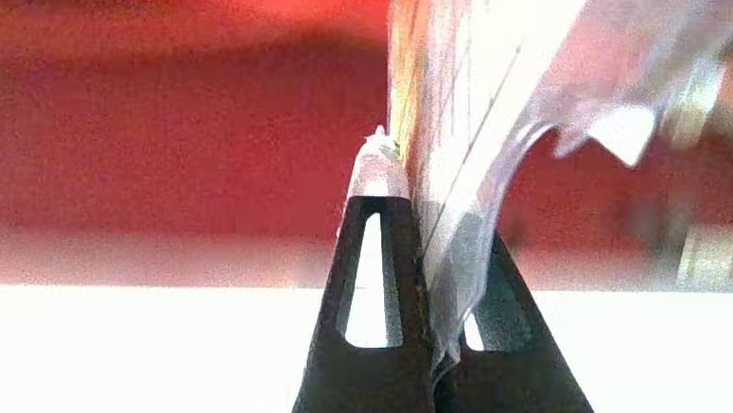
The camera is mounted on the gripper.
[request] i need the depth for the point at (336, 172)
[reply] 0.281 meters.
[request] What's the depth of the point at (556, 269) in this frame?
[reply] 0.303 meters.
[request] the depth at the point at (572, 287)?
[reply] 0.301 meters.
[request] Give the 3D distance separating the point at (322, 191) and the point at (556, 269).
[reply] 0.122 meters.
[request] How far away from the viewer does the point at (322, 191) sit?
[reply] 0.274 meters.
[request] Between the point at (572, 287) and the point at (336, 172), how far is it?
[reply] 0.128 meters.
